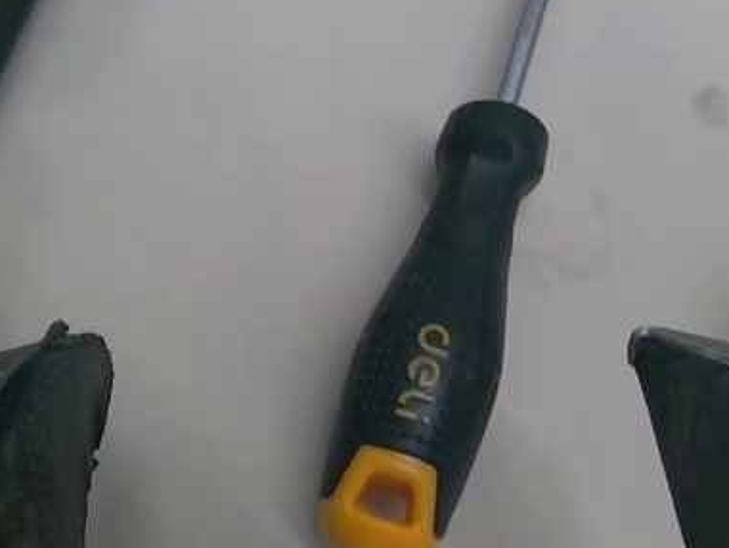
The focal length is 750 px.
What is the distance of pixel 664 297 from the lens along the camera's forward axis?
15.0 centimetres

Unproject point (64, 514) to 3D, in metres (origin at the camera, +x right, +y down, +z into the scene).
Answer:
(-0.032, 0.025, 0.074)

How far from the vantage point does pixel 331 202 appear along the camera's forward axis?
15.3 cm

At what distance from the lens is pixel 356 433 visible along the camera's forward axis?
0.119 meters

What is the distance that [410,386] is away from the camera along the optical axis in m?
0.119

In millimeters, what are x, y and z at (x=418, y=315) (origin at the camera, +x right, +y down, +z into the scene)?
(9, 7, 126)

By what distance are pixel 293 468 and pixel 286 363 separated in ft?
0.065

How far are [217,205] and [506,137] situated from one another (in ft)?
0.187

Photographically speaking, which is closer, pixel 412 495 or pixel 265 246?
pixel 412 495

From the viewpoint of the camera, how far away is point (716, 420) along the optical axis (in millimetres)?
80

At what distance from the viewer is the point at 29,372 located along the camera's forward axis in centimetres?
7.0

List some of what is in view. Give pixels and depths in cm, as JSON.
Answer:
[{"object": "screwdriver", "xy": [442, 403], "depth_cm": 11.8}]

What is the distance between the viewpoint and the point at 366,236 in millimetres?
150

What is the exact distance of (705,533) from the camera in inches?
3.20

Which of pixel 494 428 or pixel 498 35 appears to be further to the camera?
pixel 498 35

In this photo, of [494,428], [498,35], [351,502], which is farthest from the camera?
[498,35]

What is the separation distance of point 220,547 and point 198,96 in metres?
0.093

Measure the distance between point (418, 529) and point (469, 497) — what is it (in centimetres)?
1.9
